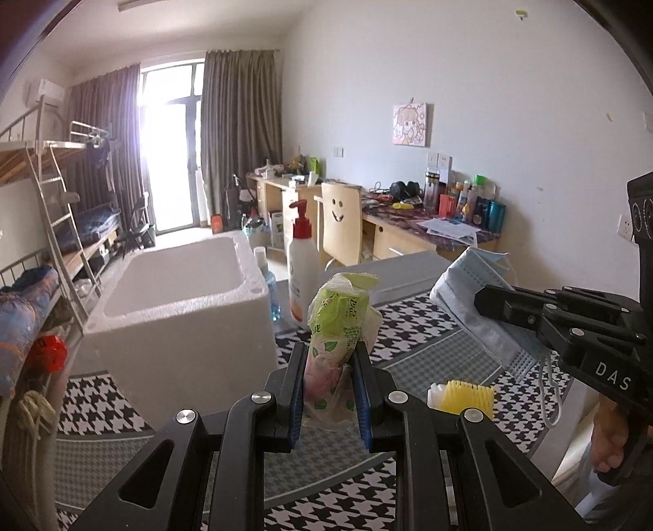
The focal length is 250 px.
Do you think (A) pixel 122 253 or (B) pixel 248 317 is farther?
(A) pixel 122 253

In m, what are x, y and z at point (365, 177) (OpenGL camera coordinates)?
(0.299, 0.868, -1.898)

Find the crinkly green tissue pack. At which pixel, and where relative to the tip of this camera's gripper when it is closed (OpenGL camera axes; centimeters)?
(336, 322), offset (0.4, 1.8, 1.9)

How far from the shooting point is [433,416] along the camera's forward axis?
75 millimetres

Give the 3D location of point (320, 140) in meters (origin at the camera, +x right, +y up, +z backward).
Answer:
(-0.089, 1.527, -2.355)

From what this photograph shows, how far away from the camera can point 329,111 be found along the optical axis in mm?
2077

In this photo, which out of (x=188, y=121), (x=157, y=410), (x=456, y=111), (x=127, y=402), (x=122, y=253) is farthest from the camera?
(x=188, y=121)

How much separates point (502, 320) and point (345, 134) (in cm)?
230.5

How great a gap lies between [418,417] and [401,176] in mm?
1751

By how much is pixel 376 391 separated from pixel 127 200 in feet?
12.519

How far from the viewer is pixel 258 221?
2.512 m

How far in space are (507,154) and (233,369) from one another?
4.494 ft

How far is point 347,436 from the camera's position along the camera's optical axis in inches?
9.47

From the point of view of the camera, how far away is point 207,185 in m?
3.066

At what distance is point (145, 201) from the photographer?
2124 millimetres

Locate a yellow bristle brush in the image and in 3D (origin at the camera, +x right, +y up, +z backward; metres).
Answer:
[463, 395], at (0.156, -0.129, -0.241)

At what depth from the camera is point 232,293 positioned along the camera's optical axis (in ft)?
0.630

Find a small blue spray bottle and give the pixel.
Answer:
(271, 284)

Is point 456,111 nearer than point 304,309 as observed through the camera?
No

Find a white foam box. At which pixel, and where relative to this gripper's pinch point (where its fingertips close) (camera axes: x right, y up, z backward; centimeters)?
[183, 310], offset (-10.9, 1.5, -3.6)

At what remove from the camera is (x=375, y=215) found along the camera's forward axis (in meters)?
1.090
